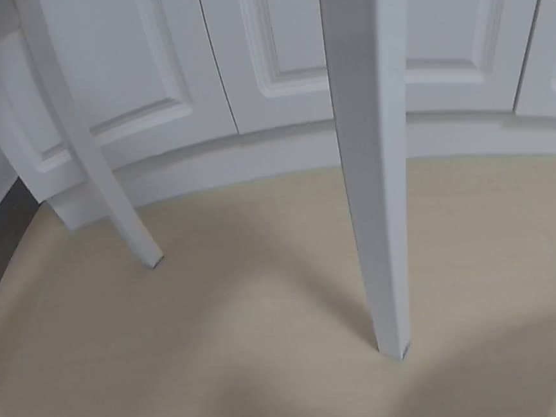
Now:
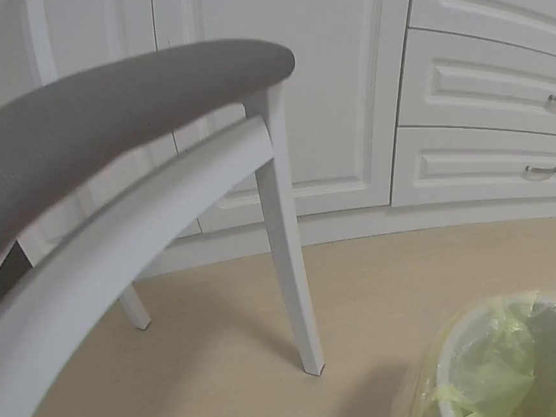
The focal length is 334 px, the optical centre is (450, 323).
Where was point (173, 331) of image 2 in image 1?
[191, 272]
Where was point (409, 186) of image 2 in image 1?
[545, 87]
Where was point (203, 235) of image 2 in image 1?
[243, 138]
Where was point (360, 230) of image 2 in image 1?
[466, 145]
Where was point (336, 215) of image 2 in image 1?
[435, 119]
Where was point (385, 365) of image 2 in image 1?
[506, 352]
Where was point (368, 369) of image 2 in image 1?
[481, 357]
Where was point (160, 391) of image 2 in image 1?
[162, 361]
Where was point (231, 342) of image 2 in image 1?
[269, 293]
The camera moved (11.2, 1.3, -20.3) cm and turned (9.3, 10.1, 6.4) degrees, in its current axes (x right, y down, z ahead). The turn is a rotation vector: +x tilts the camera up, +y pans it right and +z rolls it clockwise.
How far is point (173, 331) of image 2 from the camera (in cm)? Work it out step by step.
Match in image 1: (191, 272)
Lens distortion: too large to triangulate
Depth by eye ≈ 50.3 cm
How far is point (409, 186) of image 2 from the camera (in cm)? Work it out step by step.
Match in image 1: (545, 87)
Lens distortion: too large to triangulate
Depth by eye ≈ 69.9 cm
